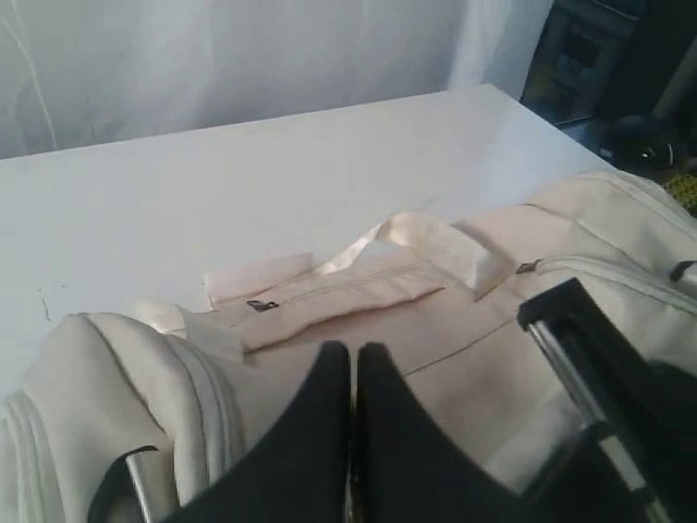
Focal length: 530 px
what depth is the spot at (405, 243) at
0.543 m.
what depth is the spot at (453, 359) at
0.421 m.
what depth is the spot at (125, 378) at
0.251 m.
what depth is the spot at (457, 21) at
0.859 m.
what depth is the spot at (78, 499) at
0.207 m.
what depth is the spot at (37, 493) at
0.208 m.
